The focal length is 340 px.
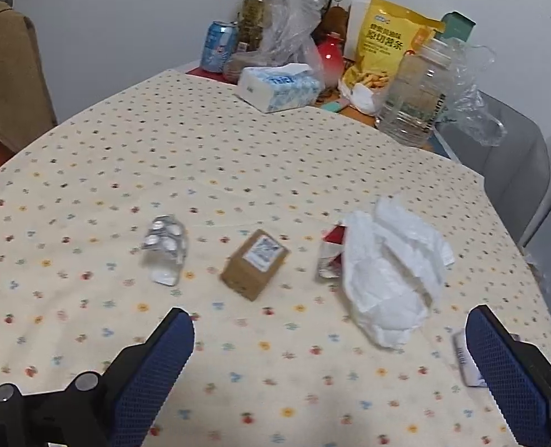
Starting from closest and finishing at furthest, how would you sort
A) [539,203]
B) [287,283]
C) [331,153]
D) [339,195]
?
[287,283] → [339,195] → [331,153] → [539,203]

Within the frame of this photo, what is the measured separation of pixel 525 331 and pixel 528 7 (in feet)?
3.648

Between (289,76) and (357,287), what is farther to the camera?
(289,76)

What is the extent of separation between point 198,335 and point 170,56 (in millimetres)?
1139

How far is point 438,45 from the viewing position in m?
0.548

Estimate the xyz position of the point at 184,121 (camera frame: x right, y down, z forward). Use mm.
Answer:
(-135, -145, 471)

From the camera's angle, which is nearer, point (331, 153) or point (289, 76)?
point (331, 153)

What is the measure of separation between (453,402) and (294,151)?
38.0 centimetres

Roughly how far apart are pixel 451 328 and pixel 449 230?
0.184 metres

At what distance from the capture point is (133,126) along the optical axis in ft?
1.396

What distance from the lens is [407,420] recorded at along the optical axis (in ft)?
0.650

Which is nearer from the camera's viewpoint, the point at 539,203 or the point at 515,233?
the point at 539,203

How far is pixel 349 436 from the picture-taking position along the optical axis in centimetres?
18.4

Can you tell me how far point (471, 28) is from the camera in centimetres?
78.5

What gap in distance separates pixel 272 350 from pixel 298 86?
0.487m

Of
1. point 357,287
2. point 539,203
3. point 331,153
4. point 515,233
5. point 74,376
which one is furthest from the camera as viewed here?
point 515,233

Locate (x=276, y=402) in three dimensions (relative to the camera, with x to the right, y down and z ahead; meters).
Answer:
(-0.003, 0.113, 0.197)

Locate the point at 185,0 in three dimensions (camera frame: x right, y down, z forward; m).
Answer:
(-0.337, -0.749, 0.963)

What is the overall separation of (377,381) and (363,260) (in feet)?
0.316

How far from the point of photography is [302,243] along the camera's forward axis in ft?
1.070

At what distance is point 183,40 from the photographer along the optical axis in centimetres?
104.5

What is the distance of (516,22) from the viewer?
2.564 ft

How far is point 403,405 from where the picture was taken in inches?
8.22
